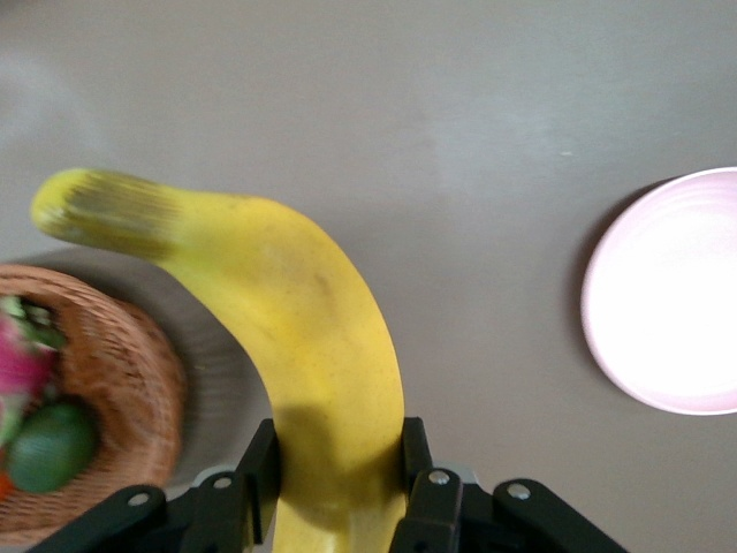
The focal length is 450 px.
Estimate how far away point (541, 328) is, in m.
0.382
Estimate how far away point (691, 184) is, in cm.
33.7
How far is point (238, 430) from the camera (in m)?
0.425
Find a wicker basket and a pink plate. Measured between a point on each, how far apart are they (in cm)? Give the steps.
Wicker basket: at (119, 363), depth ≈ 41.0 cm
Pink plate: at (659, 298), depth ≈ 35.9 cm
Offset across the image ≈ 47.2 cm
Depth offset = 41.0 - 35.9 = 5.1 cm
Distance = sqrt(offset across the image^2 + depth offset^2) = sqrt(47.2^2 + 5.1^2) = 47.5 cm
